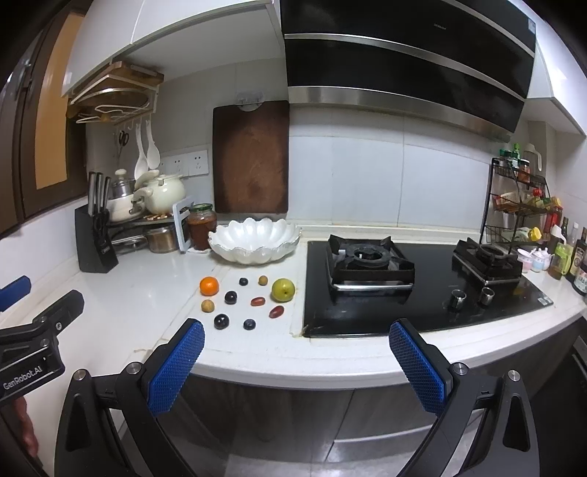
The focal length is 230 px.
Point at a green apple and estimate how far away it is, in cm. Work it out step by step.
Position in the image: (284, 288)
Edges: (271, 290), (295, 290)
Span in pixels = 295 − 271 = 24 px
Physical span ≈ 4.8 cm
Distance = focal length × physical span / span in pixels = 230 × 4.8 / 24 = 46.0 cm
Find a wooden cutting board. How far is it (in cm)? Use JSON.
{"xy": [249, 141], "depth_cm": 68.0}
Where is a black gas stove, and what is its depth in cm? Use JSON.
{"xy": [359, 287], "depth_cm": 49.1}
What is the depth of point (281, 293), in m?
0.448
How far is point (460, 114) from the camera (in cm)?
49.4
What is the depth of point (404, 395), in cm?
33.9
